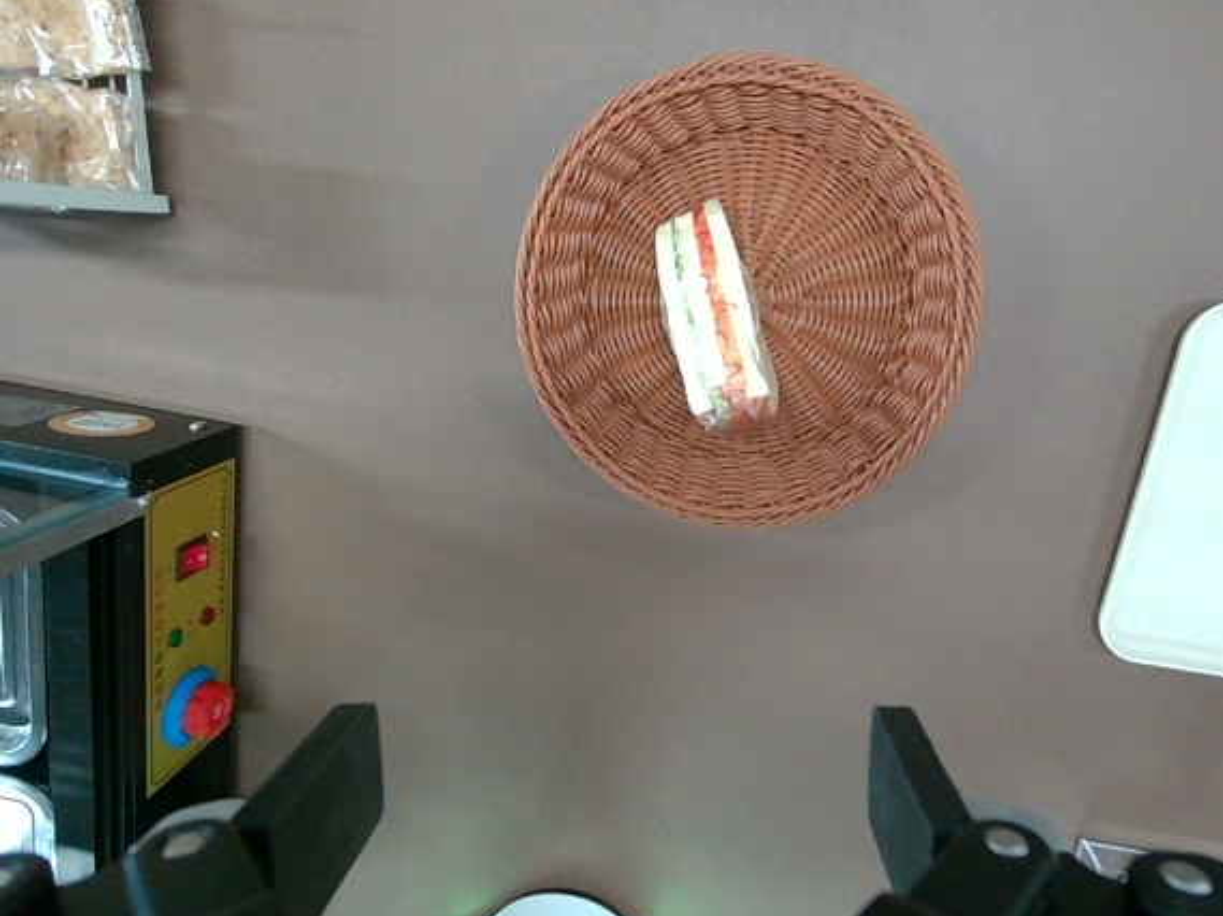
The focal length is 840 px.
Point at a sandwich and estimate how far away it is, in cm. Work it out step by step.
Location: (714, 317)
Endpoints: (667, 328), (752, 305)
Apparent size = √((752 - 667)² + (328 - 305)²) = 88 px
Real size ≈ 5.1 cm
Distance = focal length × real size / apparent size = 840 × 5.1 / 88 = 48.7 cm
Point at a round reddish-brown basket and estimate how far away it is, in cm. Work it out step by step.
Location: (583, 248)
Endpoints: (747, 54), (747, 525)
Apparent size = 525 - 54 = 471 px
Real size ≈ 29.0 cm
Distance = focal length × real size / apparent size = 840 × 29.0 / 471 = 51.7 cm
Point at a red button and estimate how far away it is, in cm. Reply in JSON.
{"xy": [196, 557], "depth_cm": 59.2}
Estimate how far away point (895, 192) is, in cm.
52.6
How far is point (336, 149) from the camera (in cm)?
57.1
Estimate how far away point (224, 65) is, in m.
0.56
